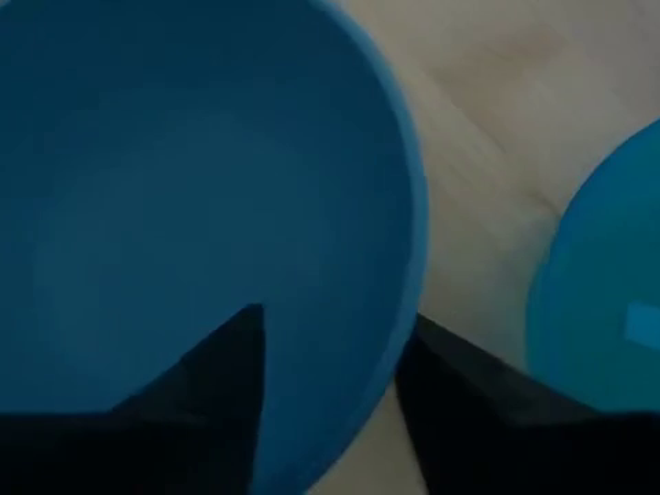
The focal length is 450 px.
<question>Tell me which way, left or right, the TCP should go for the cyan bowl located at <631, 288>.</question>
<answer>Right</answer>
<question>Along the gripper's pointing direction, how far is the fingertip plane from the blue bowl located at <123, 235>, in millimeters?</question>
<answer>About 59 mm</answer>
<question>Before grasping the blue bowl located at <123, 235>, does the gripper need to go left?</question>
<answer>Yes</answer>
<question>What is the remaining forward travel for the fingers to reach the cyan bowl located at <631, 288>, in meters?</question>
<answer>About 0.029 m</answer>
